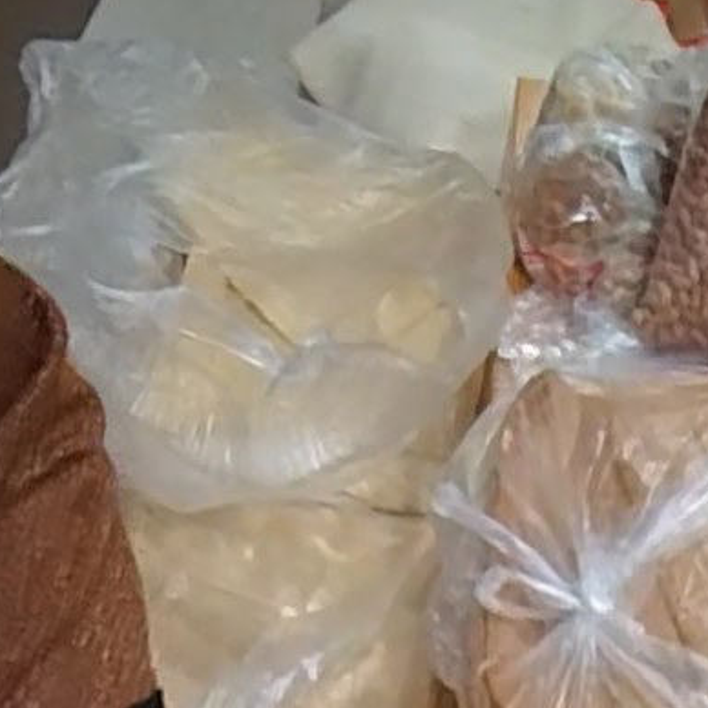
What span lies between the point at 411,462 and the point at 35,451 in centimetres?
54.0

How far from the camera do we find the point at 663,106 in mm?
911

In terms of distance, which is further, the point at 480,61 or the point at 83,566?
the point at 480,61

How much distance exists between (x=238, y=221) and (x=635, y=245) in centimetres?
30.0

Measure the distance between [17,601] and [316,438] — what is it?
0.32 meters

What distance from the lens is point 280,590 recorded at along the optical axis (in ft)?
2.73

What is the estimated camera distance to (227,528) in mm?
876

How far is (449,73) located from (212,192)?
0.73m

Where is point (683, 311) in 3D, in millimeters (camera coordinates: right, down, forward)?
(223, -29, 737)

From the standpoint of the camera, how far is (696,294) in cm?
73.0

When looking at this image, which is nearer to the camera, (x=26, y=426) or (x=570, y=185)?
(x=26, y=426)

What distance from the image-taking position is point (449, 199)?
859mm

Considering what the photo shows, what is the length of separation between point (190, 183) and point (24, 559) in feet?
1.63

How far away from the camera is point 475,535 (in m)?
0.65

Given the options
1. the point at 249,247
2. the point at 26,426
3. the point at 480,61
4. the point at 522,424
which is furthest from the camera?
the point at 480,61

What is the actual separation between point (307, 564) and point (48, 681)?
0.48 metres

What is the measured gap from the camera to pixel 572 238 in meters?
0.82

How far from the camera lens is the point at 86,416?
1.308 feet

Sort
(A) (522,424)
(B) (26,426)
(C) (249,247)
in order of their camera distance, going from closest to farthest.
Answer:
1. (B) (26,426)
2. (A) (522,424)
3. (C) (249,247)

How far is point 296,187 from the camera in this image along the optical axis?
2.893 feet

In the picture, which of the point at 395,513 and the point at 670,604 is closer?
the point at 670,604

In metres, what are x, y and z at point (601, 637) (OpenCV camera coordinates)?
(0.129, 0.147, 0.583)

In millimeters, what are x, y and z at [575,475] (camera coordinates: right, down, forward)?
(126, 68, 629)
